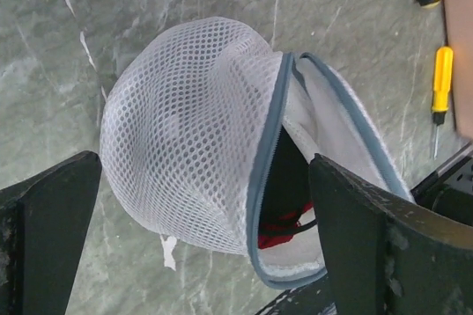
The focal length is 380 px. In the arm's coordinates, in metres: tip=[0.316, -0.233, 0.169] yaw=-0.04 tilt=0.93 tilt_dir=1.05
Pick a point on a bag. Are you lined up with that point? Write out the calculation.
Bag: at (207, 97)
Where the gripper would land if lowered straight down: (134, 133)
Gap right in the image ≈ 0.030 m
Gap up in the image ≈ 0.021 m
Image right, in the arm's axes = (cos(yaw), sin(yaw)) = (cos(-0.04), sin(-0.04)) = (0.999, -0.040)
Image up, in the arm's axes = (-sin(yaw), cos(yaw)) = (0.040, 0.999)
Move = gap right × image right + gap up × image up = 0.030 × (0.999, -0.040) + 0.021 × (0.040, 0.999) = (0.031, 0.020) m
New position = tip + move = (0.316, -0.233) + (0.031, 0.020) = (0.347, -0.213) m
Length of the move = √(0.031² + 0.020²) = 0.037 m
Lined up (within 0.02 m)? 0.037 ≥ 0.02, so no
